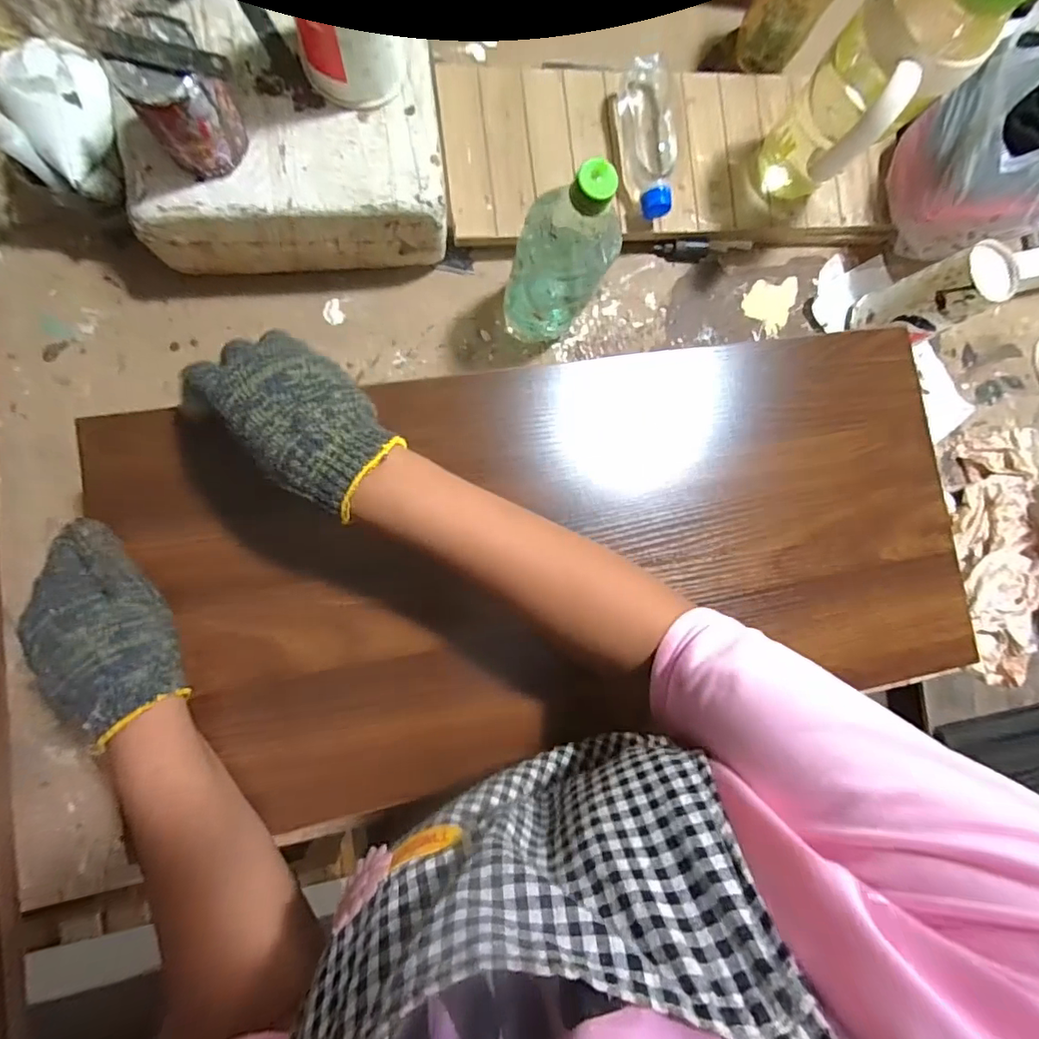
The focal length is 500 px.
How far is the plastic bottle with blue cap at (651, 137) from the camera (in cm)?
52.6
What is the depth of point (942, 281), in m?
0.512
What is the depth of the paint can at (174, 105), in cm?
37.3
